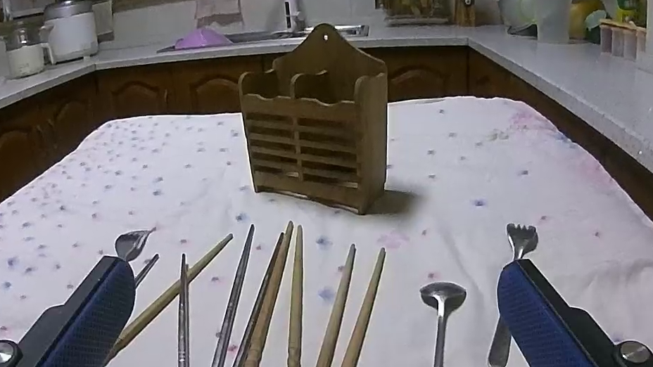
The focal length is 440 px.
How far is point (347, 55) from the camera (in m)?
0.462
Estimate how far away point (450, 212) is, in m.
0.417
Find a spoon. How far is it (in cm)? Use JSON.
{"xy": [440, 294], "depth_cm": 29.8}
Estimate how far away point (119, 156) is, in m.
0.645
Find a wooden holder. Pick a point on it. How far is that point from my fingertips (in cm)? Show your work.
Where the fingertips would meet: at (318, 253), depth ~ 12.9 cm
Wooden holder: at (315, 113), depth ~ 42.7 cm
Ahead = object depth - fingertip depth = 42.7 - 12.9 = 29.8 cm
Right of the fingertips ~ 0.0 cm
Down from the fingertips ~ -5.7 cm
Total distance = sqrt(ahead**2 + right**2 + down**2) = sqrt(29.8**2 + 0.0**2 + (-5.7)**2) = 30.3 cm
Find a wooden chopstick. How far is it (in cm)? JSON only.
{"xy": [167, 297], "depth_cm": 31.9}
